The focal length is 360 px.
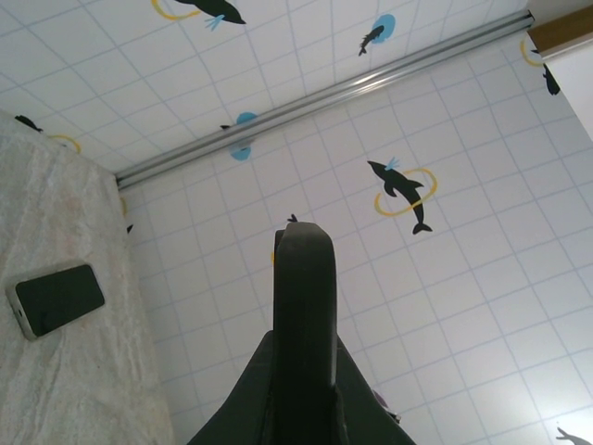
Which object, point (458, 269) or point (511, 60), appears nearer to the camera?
point (458, 269)

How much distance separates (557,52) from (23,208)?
1394 mm

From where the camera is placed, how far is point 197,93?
2.168 feet

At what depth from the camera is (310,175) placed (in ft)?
2.56

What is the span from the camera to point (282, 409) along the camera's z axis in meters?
0.07

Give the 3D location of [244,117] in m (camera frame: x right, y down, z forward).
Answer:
(-0.111, -0.230, 0.781)

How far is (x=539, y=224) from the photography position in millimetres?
698

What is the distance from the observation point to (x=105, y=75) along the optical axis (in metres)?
0.55

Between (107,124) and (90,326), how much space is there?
356mm

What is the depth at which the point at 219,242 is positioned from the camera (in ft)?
2.54

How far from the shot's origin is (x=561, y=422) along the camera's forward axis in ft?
2.06

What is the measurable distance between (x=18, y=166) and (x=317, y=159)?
1.712 ft

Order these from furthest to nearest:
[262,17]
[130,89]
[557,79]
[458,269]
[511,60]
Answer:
[557,79], [511,60], [458,269], [130,89], [262,17]

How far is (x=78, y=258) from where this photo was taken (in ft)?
1.84

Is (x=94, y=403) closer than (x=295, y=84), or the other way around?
(x=94, y=403)

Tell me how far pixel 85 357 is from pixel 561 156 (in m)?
0.91

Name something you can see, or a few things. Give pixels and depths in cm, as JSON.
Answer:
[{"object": "dark phone", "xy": [57, 298], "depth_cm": 47.2}]

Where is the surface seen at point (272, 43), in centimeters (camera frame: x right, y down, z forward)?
(-3.8, -30.6, 61.0)
